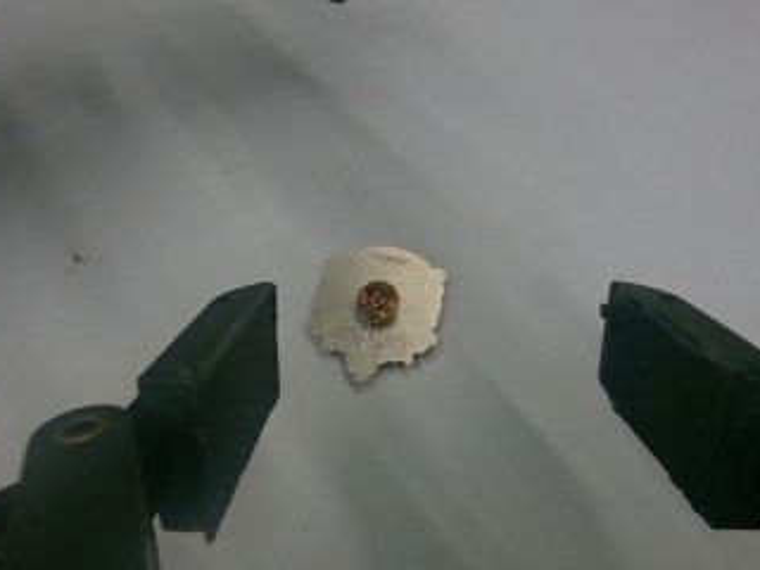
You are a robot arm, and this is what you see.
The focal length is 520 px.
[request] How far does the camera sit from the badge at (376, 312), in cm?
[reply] 13.5 centimetres
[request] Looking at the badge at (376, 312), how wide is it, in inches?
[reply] 1.3 inches
